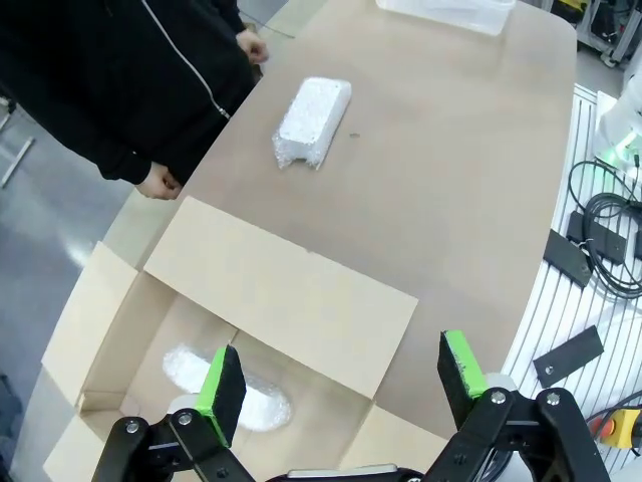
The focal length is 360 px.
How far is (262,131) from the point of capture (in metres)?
0.63

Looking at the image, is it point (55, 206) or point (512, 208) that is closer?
point (512, 208)

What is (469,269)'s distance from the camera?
494mm

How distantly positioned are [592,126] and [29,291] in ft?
8.91

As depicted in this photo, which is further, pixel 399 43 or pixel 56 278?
pixel 56 278

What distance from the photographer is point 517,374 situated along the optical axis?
21.98 inches

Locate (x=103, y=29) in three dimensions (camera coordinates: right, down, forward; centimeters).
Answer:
(-35.2, -34.9, 43.8)

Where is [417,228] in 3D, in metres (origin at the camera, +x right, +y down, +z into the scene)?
(0.145, -0.025, 0.526)

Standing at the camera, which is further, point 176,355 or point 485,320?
point 485,320

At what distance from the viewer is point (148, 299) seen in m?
0.49

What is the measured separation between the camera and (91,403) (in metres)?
0.43

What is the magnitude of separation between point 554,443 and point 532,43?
83.6 centimetres

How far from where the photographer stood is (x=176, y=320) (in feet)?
1.75

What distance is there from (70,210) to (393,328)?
7.085 ft

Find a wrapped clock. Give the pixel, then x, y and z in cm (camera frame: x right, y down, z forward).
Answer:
(312, 122), at (-1.3, -19.6, 55.8)

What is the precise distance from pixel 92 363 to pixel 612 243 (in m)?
0.96

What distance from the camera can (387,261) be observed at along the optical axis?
1.702 ft

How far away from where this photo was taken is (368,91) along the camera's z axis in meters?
0.62
